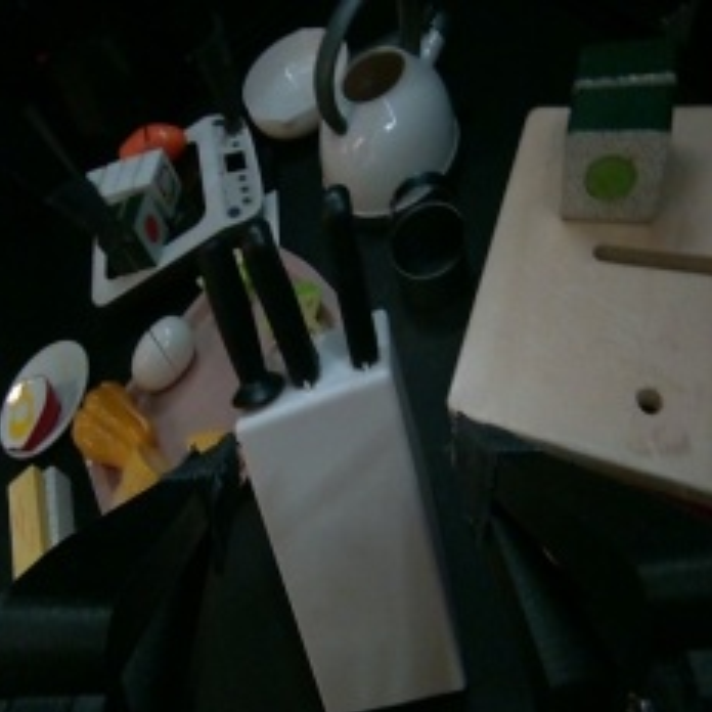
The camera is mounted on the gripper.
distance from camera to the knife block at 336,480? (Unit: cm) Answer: 21.5cm
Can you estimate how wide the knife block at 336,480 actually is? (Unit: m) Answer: 0.074m
